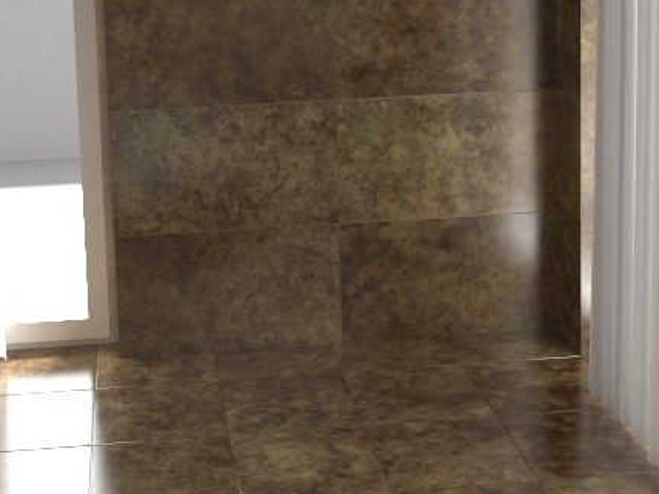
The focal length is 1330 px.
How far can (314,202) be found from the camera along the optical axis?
381 centimetres

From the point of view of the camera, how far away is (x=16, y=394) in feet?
11.9

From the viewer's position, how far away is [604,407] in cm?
348

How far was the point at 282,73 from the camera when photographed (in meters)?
3.69

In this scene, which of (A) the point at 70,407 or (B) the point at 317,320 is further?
(B) the point at 317,320

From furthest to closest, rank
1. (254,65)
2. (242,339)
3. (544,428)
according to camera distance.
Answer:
(242,339)
(254,65)
(544,428)

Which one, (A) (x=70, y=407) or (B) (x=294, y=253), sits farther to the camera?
(B) (x=294, y=253)

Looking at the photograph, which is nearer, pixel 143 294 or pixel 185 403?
pixel 185 403

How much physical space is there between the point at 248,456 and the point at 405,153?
1.00 m

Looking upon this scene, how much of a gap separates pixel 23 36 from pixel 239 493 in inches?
138

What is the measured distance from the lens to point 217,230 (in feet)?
12.4

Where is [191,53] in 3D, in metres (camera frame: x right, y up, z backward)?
(-0.38, 0.53, -3.63)

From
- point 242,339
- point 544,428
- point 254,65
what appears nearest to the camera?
point 544,428

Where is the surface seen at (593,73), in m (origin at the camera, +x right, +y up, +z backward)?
(0.71, 0.47, -3.61)

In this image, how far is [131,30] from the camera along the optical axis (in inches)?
141

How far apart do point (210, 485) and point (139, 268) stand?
0.83 metres

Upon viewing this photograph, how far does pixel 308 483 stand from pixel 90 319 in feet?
3.42

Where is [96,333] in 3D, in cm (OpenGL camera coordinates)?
(-68, -24, -393)

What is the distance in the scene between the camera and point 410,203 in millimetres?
3854

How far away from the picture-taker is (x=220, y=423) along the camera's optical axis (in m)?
3.46

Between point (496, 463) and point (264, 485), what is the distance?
0.54 meters

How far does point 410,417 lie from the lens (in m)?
3.48

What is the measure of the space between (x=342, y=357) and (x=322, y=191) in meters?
0.46
